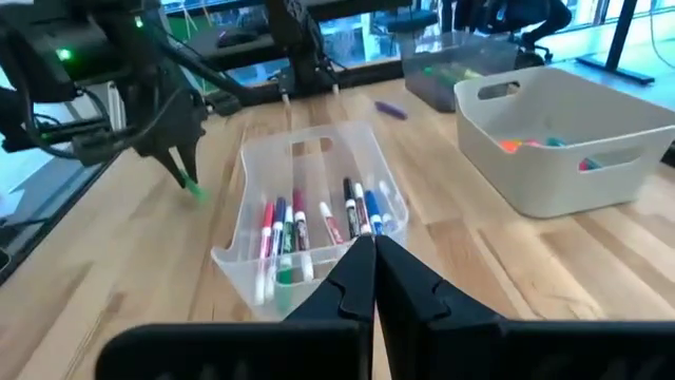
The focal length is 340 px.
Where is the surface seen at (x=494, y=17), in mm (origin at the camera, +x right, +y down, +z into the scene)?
(1077, -1240, 2439)

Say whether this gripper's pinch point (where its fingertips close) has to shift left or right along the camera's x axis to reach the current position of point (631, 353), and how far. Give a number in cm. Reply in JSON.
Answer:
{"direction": "right", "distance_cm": 1.9}

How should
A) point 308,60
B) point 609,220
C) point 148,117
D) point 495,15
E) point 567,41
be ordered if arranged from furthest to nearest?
point 567,41, point 495,15, point 308,60, point 148,117, point 609,220

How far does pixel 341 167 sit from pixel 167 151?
21.3 centimetres

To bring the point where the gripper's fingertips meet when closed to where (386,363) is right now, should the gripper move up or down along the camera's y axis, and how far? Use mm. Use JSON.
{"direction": "down", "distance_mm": 100}

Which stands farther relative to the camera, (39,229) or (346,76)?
(346,76)

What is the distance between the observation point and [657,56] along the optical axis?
2859 mm

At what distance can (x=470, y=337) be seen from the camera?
42 mm

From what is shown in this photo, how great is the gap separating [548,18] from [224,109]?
9.130 ft

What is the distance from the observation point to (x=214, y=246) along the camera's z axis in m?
0.361

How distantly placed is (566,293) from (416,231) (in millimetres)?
132

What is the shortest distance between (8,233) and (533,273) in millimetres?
554

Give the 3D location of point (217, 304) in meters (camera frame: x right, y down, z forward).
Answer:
(-0.110, 0.100, 0.296)

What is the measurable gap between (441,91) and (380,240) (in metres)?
0.504

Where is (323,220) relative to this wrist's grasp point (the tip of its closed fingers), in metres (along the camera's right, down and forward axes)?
(-0.033, 0.014, 0.257)

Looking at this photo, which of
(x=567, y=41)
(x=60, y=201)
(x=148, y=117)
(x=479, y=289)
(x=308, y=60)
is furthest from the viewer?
(x=567, y=41)

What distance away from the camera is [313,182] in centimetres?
43.7

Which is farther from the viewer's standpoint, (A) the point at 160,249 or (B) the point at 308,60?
(B) the point at 308,60

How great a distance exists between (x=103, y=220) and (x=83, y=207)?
0.066 metres

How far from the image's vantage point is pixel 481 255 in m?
0.299

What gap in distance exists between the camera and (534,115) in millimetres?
455

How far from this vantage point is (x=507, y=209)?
1.127 feet

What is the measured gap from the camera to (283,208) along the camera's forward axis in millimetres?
377

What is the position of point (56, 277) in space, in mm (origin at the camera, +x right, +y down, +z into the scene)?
(-303, 92, 355)

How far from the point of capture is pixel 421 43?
0.687 metres

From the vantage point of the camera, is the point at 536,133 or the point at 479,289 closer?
the point at 479,289

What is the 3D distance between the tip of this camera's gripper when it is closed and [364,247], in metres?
0.017
